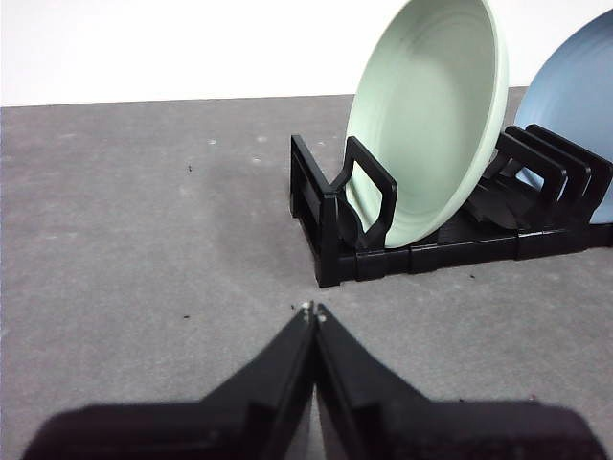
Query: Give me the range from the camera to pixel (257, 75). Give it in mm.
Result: It's about 721 millimeters away.
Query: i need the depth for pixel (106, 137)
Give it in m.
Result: About 0.562 meters.
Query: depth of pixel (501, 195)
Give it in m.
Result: That's 0.399 meters.
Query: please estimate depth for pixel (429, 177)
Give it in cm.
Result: Roughly 33.2 centimeters.
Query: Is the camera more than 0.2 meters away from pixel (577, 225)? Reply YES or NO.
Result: YES
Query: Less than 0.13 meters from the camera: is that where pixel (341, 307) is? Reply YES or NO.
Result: NO
